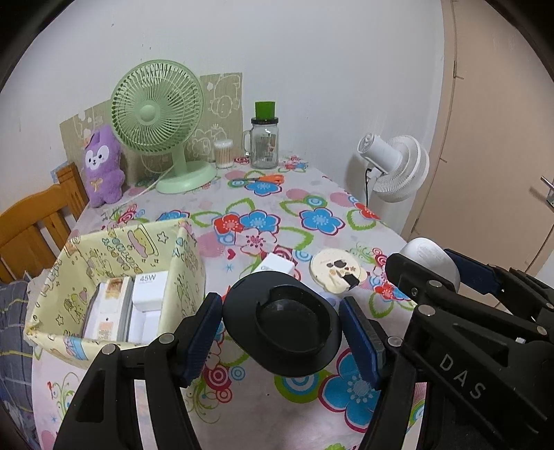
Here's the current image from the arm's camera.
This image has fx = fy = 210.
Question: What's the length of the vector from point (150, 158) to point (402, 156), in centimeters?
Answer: Close to 86.4 cm.

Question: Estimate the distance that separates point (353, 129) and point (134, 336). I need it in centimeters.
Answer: ~91.7 cm

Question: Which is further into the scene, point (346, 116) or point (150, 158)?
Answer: The farther one is point (346, 116).

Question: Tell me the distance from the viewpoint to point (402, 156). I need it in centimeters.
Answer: It's about 65.5 cm away.

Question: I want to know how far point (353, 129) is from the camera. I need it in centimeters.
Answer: That's 73.6 cm.

